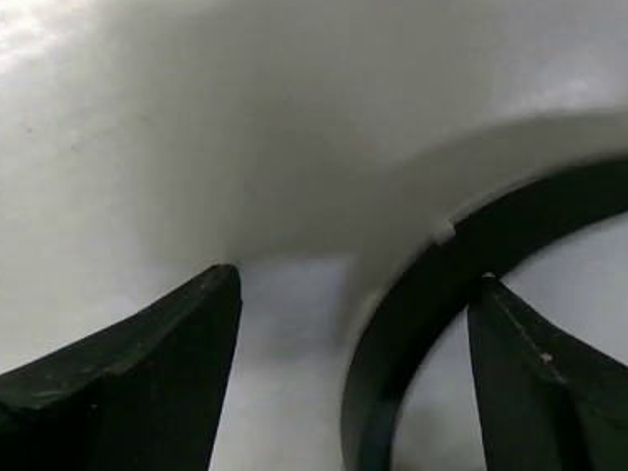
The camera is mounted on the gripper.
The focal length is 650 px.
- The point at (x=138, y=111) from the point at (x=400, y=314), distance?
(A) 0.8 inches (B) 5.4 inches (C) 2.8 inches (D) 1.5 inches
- C
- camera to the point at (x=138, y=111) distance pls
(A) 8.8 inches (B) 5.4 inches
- B
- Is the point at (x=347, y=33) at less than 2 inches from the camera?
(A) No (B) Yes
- A
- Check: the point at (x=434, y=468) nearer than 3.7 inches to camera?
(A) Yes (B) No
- B
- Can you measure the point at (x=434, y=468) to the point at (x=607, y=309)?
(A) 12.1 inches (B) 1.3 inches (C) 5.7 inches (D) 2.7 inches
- D
